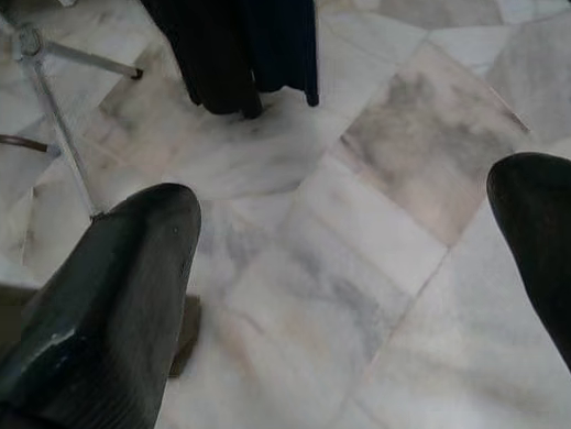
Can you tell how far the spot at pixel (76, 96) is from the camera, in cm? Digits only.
115.1

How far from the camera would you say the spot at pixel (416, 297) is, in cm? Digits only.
72.6

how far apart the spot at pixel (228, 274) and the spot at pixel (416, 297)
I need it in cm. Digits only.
33.5

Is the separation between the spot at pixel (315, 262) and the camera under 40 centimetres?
No.

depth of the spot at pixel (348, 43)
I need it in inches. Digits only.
40.6

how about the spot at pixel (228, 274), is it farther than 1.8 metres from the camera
No.

